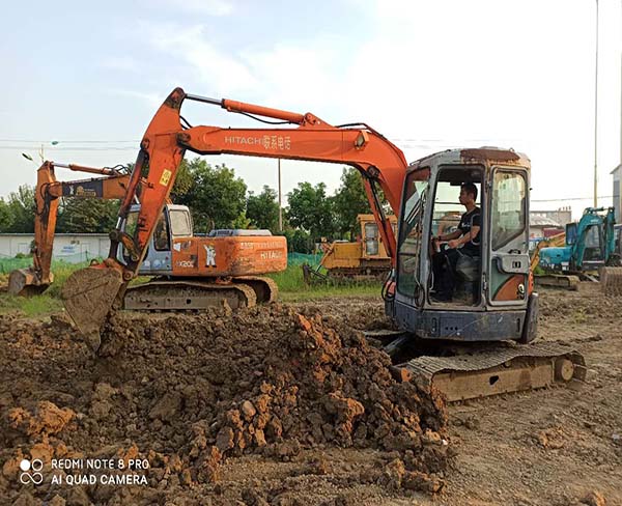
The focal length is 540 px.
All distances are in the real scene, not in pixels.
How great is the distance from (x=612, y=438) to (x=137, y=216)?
516cm

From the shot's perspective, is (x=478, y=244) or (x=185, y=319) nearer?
(x=478, y=244)

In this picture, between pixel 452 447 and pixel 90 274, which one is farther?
pixel 90 274

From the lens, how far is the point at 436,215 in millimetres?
5547

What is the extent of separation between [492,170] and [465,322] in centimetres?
154

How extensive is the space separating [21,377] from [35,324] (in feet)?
15.2

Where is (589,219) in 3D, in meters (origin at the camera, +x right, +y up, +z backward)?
(9.14, 1.11, -17.73)

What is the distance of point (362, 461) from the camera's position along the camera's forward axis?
3.98 m

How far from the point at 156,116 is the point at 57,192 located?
6.72m

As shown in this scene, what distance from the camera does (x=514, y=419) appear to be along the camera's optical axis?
496 cm

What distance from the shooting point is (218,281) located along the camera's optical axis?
37.9 feet

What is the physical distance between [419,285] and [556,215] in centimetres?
7656

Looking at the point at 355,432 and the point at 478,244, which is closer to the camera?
the point at 355,432

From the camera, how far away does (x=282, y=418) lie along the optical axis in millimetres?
4289

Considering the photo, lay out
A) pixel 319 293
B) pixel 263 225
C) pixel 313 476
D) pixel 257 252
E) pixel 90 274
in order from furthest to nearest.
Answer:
pixel 263 225
pixel 319 293
pixel 257 252
pixel 90 274
pixel 313 476

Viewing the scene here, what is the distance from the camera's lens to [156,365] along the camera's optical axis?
5.51m

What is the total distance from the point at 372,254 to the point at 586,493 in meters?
12.8

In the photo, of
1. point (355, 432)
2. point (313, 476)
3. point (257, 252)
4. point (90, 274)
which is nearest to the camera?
point (313, 476)

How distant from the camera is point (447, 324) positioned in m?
5.39

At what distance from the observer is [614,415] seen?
16.8 ft

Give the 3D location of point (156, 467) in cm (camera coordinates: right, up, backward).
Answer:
(-107, -147, -371)

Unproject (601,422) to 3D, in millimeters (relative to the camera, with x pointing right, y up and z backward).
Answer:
(2660, -1550, -4941)

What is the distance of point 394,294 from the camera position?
20.8 ft
